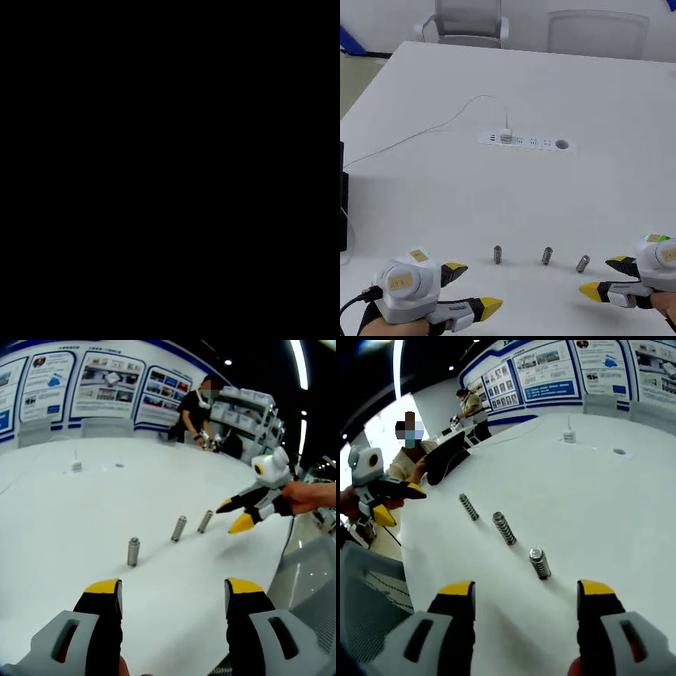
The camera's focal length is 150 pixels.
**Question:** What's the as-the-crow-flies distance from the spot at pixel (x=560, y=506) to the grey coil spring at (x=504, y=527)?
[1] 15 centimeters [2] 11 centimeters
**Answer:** [2]

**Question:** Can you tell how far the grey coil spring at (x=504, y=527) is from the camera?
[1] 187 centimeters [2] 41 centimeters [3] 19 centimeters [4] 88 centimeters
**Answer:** [3]

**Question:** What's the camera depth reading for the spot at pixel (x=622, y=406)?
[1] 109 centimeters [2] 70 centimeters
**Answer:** [1]

